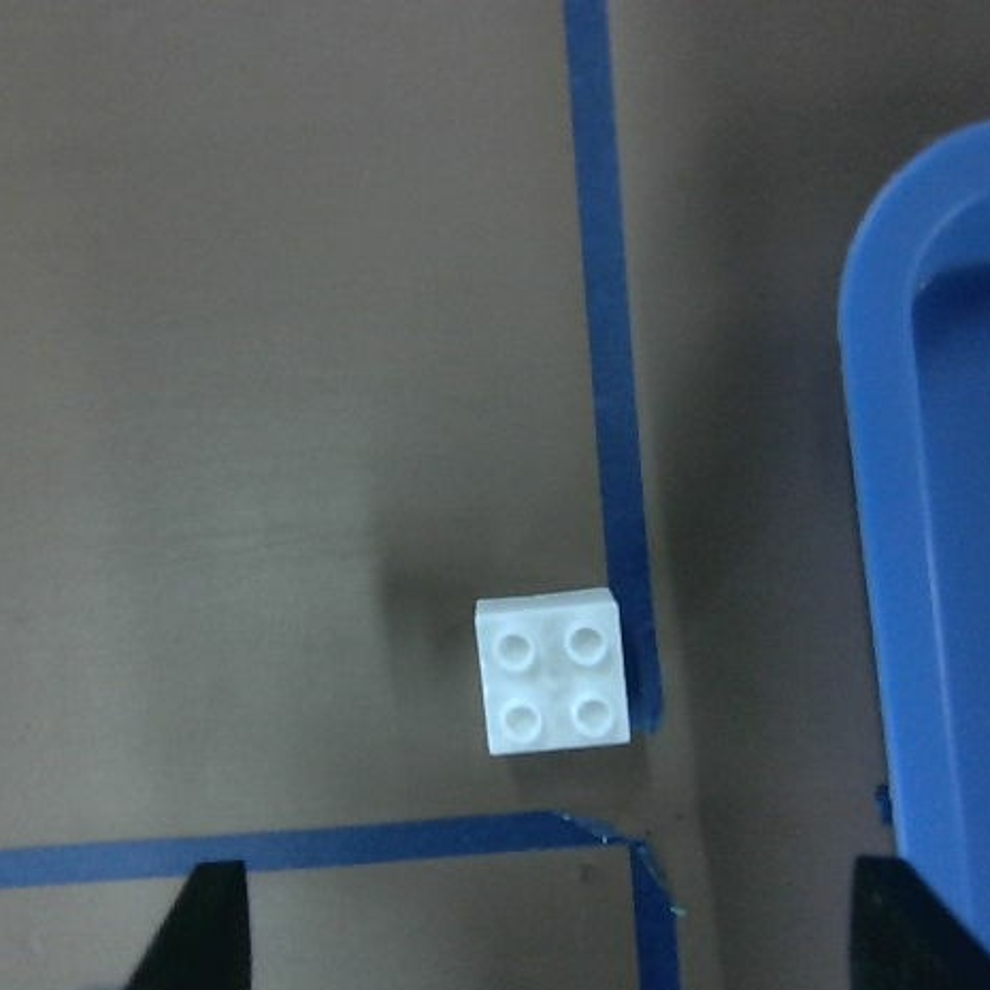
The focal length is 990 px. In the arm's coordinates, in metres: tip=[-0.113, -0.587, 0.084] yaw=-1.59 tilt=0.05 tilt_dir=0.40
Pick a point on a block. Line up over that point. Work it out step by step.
Block: pixel (550, 658)
Where the gripper would land: (542, 755)
Gap right in the picture ≈ 0.002 m
Gap up in the picture ≈ 0.022 m
Picture right, in the arm's axes = (cos(yaw), sin(yaw)) = (cos(-1.59), sin(-1.59)) = (-0.019, -1.000)
Picture up, in the arm's axes = (-sin(yaw), cos(yaw)) = (1.000, -0.019)
Move = gap right × picture right + gap up × picture up = 0.002 × (-0.019, -1.000) + 0.022 × (1.000, -0.019) = (0.022, -0.002) m
New position = tip + move = (-0.113, -0.587) + (0.022, -0.002) = (-0.091, -0.589) m
Length of the move = √(0.022² + (-0.002)²) = 0.022 m
Lined up to begin with (within 0.02 m)? 0.022 ≥ 0.02, so no
